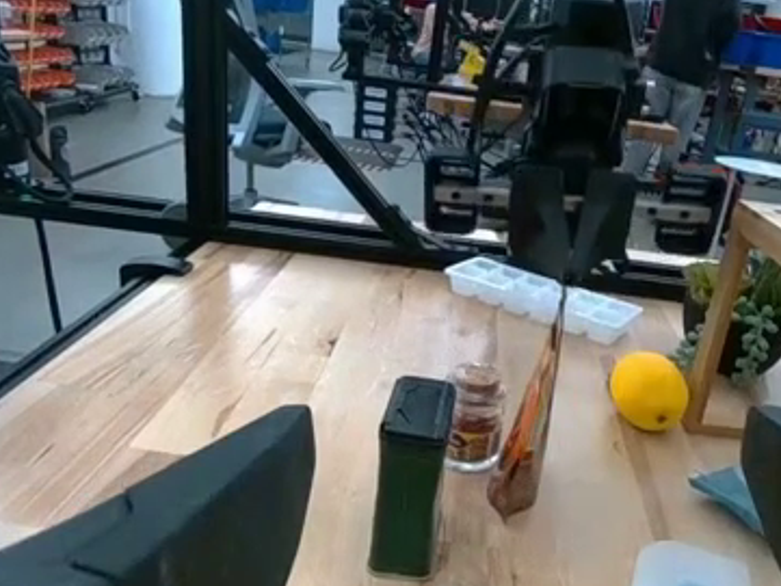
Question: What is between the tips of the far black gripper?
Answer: A thin packet, seen edge-on

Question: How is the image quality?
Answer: The scene is brightly lit but the image is somewhat soft and low in resolution.

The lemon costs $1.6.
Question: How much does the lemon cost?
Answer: $1.6

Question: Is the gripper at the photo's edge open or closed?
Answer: Wide open

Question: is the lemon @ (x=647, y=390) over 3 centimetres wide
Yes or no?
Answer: yes

